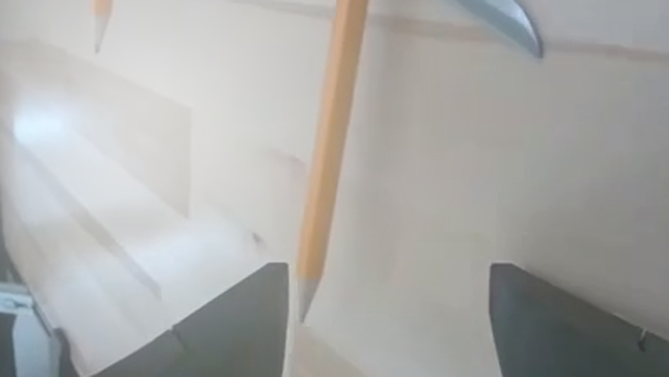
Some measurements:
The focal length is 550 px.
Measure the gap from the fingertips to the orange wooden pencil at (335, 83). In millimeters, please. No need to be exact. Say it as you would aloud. forty-seven millimetres
